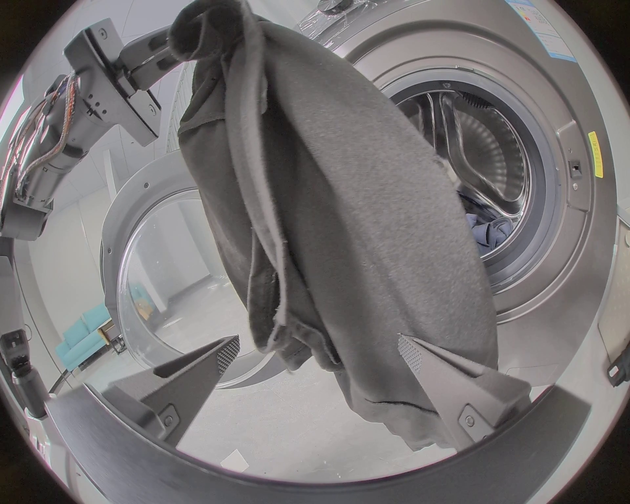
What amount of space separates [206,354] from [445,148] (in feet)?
1.86

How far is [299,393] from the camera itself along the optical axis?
18.14 inches

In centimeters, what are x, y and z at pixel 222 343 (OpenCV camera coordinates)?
(-5.3, 5.2, 8.2)

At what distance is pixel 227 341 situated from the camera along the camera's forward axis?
3.39 inches

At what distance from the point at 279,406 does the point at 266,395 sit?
7.4cm

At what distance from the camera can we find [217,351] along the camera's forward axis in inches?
2.90

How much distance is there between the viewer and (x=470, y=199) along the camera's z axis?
0.35 m

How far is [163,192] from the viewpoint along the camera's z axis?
0.20 metres

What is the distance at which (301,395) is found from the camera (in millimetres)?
450

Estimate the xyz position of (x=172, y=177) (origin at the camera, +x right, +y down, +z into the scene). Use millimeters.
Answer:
(-222, -114, 203)

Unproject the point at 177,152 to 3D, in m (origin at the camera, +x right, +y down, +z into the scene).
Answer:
(-0.218, -0.157, 0.199)

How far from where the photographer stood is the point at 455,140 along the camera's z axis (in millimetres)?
310

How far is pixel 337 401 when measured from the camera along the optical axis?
395 millimetres

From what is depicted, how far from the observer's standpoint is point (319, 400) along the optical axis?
415 mm
